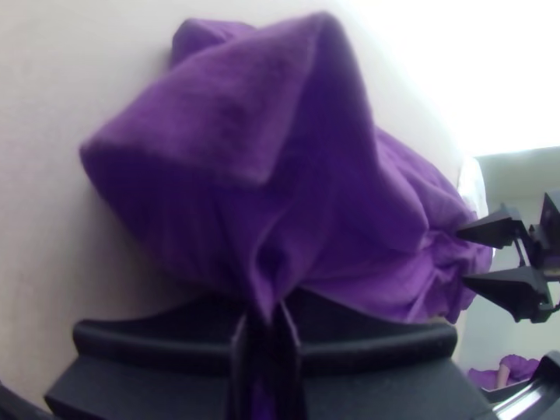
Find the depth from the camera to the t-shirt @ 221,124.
It's about 7.0 cm away.
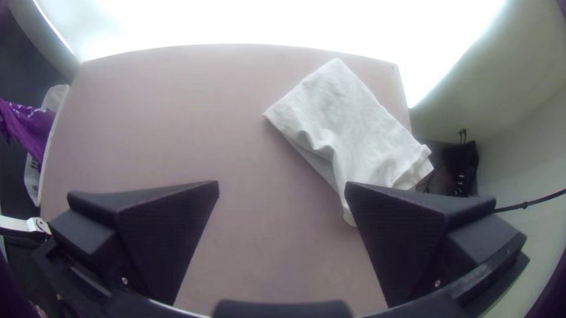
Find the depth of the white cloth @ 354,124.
It's about 34.3 cm away.
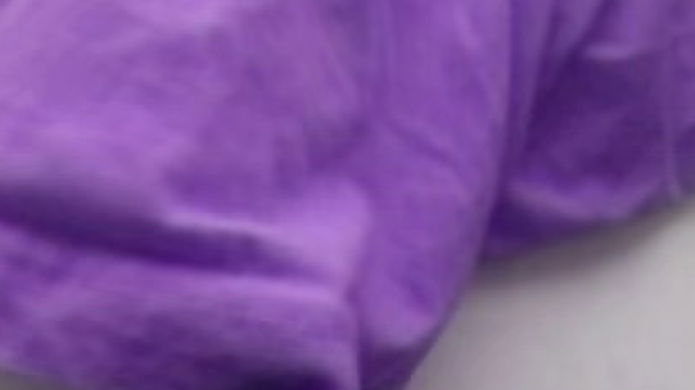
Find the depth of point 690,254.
It's about 19.2 cm away.
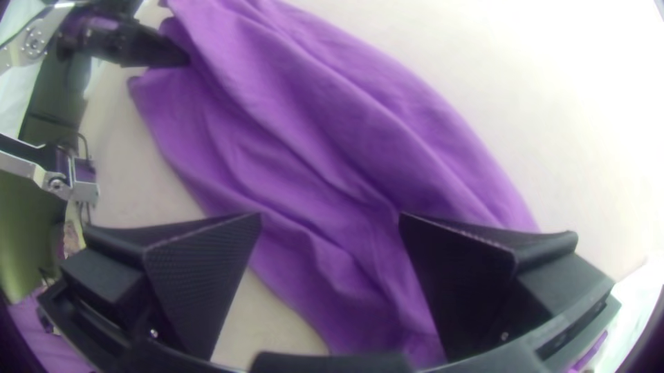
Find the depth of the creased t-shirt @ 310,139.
It's about 16.2 cm away.
